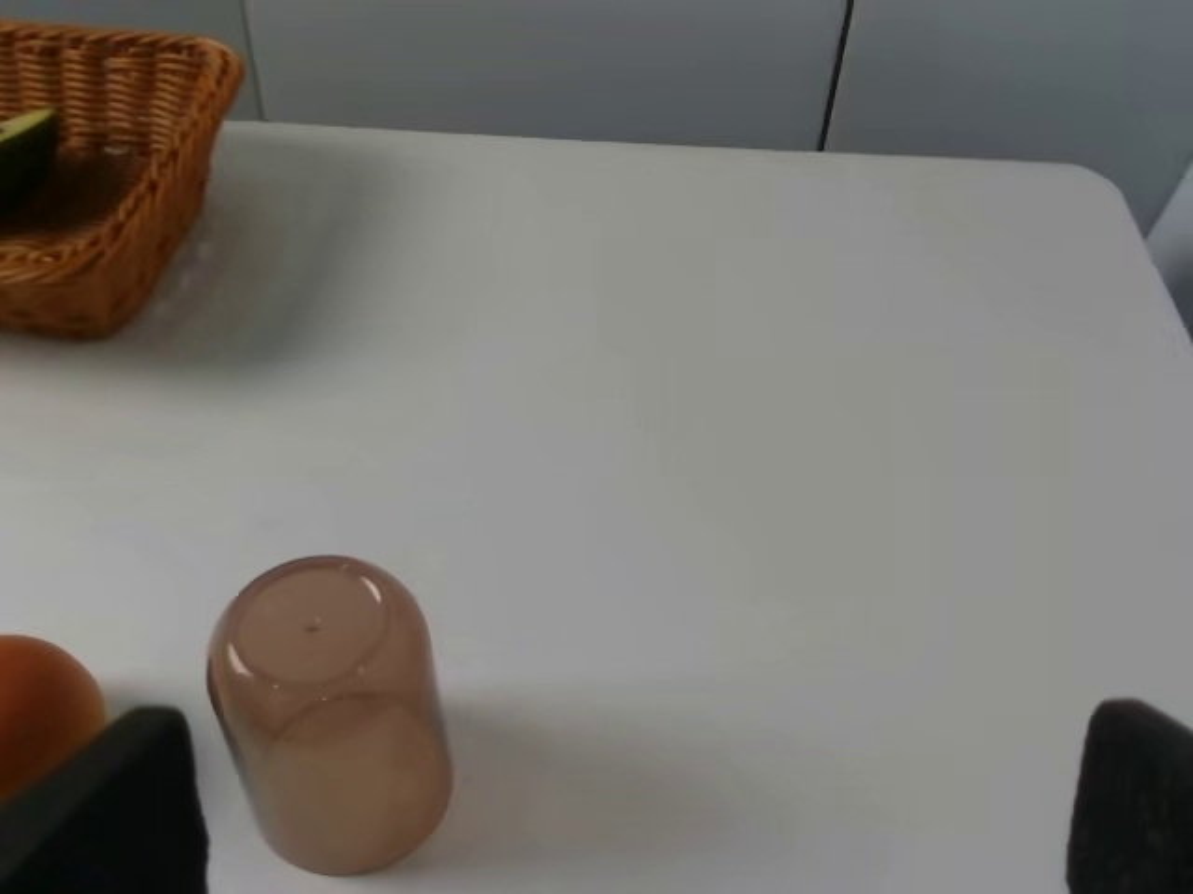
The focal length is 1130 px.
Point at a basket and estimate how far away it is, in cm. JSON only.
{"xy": [112, 168], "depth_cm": 61.6}
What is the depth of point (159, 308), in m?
0.56
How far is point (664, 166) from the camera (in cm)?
66.2
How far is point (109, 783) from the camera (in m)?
0.10
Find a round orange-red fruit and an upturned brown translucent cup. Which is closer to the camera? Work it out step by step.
Round orange-red fruit: at (34, 699), depth ≈ 36.1 cm
Upturned brown translucent cup: at (332, 712), depth ≈ 30.7 cm
Depths: 30.7 < 36.1
Answer: upturned brown translucent cup
